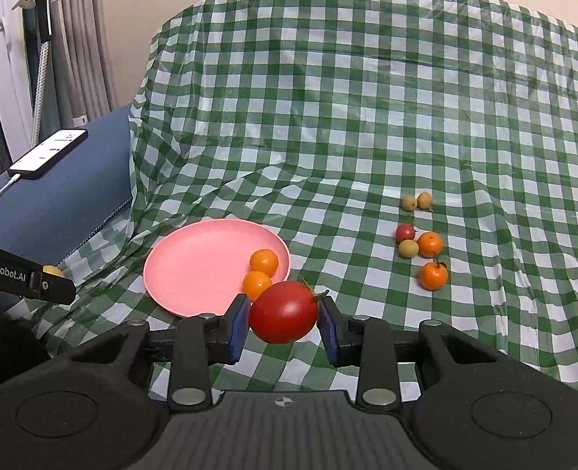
Q1. quick check: the spot at pixel <432, 219> or the spot at pixel <348, 84> closer to cam? Answer in a sentence.
A1. I'd say the spot at pixel <432, 219>.

Q2. Estimate, in the real 3D scene, the distance from the spot at pixel <348, 84> to the spot at pixel <339, 8>. (in cm) Answer in a sentence.
A2. The distance is about 18.5 centimetres.

Q3. From this vantage point, how far off is the spot at pixel <325, 364> (cm)? Tell me briefly.
A3. Maybe 31.5 centimetres.

Q4. Work out how far the spot at pixel <480, 229> is from the camera's viewpoint. (in cm) Tell me briefly.
A4. Close to 49.0 centimetres.

Q5. Report the depth value at the spot at pixel <312, 206>. (in cm) Answer in a sentence.
A5. The depth is 56.1 centimetres.

Q6. Tell me how far it is between the spot at pixel <312, 206> and the spot at pixel <432, 219>. (in cm) Answer in a sentence.
A6. I'd say 21.1 centimetres.

